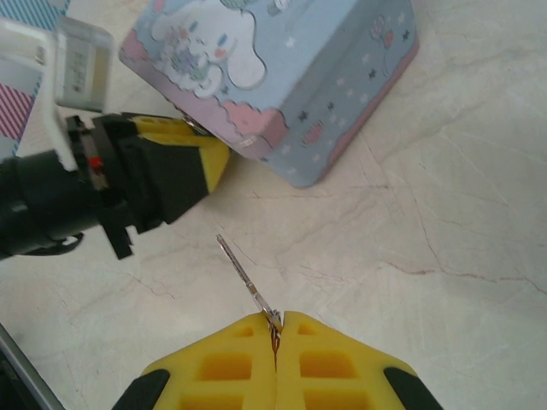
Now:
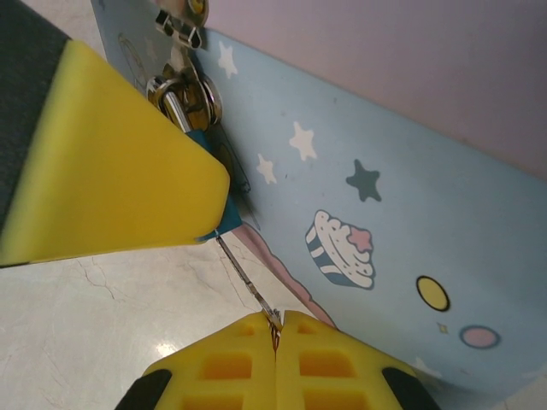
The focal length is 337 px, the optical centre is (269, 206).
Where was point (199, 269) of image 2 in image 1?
[221, 253]
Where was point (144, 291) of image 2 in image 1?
[192, 284]
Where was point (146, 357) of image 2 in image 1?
[206, 325]
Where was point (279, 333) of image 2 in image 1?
on the gripper
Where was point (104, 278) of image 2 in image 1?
[165, 287]
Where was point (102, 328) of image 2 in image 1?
[173, 320]
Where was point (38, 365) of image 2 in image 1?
[142, 362]
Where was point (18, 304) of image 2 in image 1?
[117, 329]
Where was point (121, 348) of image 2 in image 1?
[189, 327]
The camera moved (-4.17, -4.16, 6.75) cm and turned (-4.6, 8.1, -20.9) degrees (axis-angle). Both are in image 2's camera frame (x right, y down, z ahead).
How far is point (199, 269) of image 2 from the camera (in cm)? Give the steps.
Match in image 1: (221, 253)
Lens distortion: small
With the camera's turn undone = (221, 253) rotated by (4.6, -8.1, 20.9) degrees = (163, 198)
Disparity in y = 198 − 269 = -71 px
Pixels from centre = 198 − 206 = -8 px
Depth = (focal length × move down − pixels from centre × move ahead) / disparity = (337 × (-4.16) − (-8) × 6.75) / (-71) = (-1401.92 − (-54)) / (-71) = -1347.92 / (-71) = 19.0 cm
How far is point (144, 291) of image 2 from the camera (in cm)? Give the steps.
Match in image 1: (192, 284)
Lens distortion: small
With the camera's turn undone = (192, 284) rotated by (4.6, -8.1, 20.9) degrees = (123, 217)
Disparity in y = 217 − 291 = -74 px
Pixels from centre = 217 − 206 = 11 px
Depth = (focal length × move down − pixels from centre × move ahead) / disparity = (337 × (-4.16) − 11 × 6.75) / (-74) = (-1401.92 − 74.25) / (-74) = -1476.17 / (-74) = 19.9 cm
